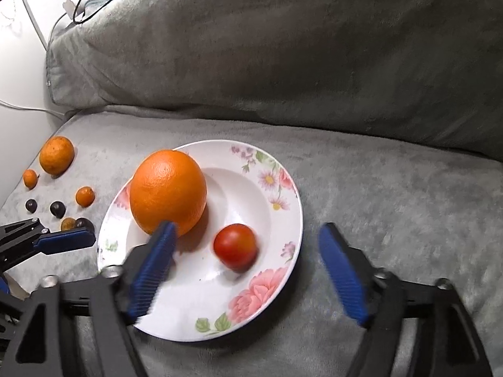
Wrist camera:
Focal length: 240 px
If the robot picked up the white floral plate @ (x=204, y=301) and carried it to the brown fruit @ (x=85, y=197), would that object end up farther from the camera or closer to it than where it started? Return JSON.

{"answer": "farther"}

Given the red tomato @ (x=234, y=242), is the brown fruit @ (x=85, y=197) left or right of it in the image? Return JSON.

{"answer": "left"}

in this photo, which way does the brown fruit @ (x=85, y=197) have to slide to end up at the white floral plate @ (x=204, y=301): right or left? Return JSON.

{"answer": "right"}

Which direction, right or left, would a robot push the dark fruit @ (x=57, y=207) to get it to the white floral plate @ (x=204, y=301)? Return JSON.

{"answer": "right"}

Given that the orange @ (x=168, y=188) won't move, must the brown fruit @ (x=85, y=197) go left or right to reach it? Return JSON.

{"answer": "right"}

